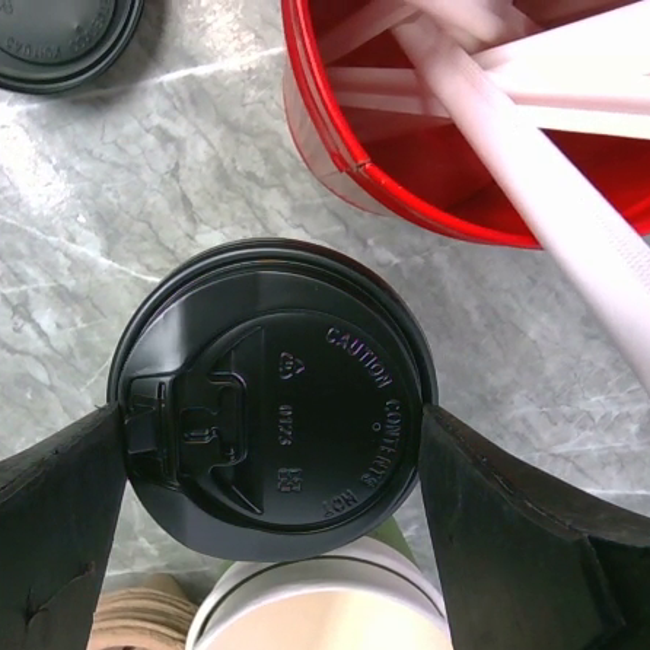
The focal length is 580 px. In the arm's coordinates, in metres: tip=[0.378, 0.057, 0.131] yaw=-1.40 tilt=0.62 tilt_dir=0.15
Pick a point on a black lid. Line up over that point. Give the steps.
Black lid: pixel (273, 379)
Spot straight below the gripper: (271, 417)
Offset right in the picture ≈ 0.000 m
Offset up in the picture ≈ 0.012 m
Picture right, in the arm's axes = (cos(yaw), sin(yaw)) = (cos(-1.40), sin(-1.40)) = (0.170, -0.985)
Picture up, in the arm's axes = (-sin(yaw), cos(yaw)) = (0.985, 0.170)
Move = offset right × picture right + offset up × picture up = 0.000 × (0.170, -0.985) + 0.012 × (0.985, 0.170) = (0.012, 0.002) m
New position = tip + move = (0.378, 0.057) + (0.012, 0.002) = (0.390, 0.059) m
Distance to move = √(0.012² + 0.002²) = 0.012 m
Lined up already (within 0.02 m)? 0.012 < 0.02, so yes
